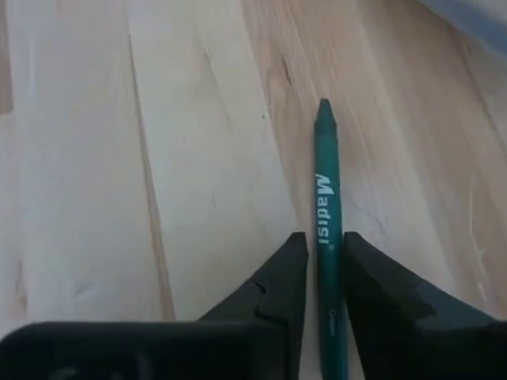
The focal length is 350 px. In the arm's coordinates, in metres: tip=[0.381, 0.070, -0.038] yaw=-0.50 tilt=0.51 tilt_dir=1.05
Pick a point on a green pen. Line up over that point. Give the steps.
Green pen: at (333, 295)
Going straight down, the gripper lands at: (323, 251)
Offset right in the image ≈ 0.000 m
Offset up in the image ≈ -0.010 m
Image right, in the arm's axes = (cos(yaw), sin(yaw)) = (cos(-0.50), sin(-0.50)) = (0.878, -0.479)
Image up, in the arm's axes = (-sin(yaw), cos(yaw)) = (0.479, 0.878)
Move = offset right × image right + offset up × image up = 0.000 × (0.878, -0.479) + (-0.010) × (0.479, 0.878) = (-0.005, -0.009) m
Target = tip + move = (0.381, 0.070) + (-0.005, -0.009) = (0.376, 0.061) m
Distance to move = √((-0.005)² + (-0.009)²) = 0.010 m
Lined up before the move (within 0.02 m)? 0.010 < 0.02, so yes
